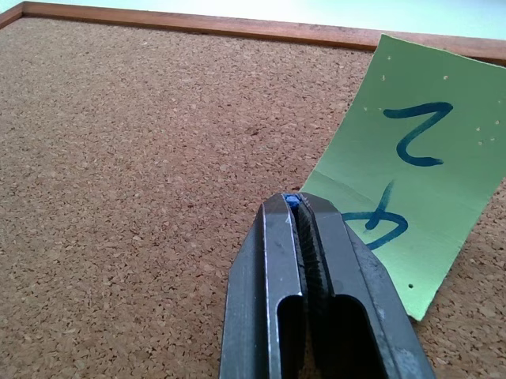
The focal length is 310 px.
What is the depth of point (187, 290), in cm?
9.6
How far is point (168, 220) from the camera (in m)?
0.113
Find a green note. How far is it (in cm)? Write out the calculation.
Location: (412, 166)
Edges: (338, 130), (484, 206)
Apparent span = √((484 - 338)² + (206 - 130)²) = 165 px
True span ≈ 4.8 cm
Depth = focal length · true span / apparent span = 310 · 4.8 / 165 = 9.0 cm
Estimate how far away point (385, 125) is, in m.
0.101
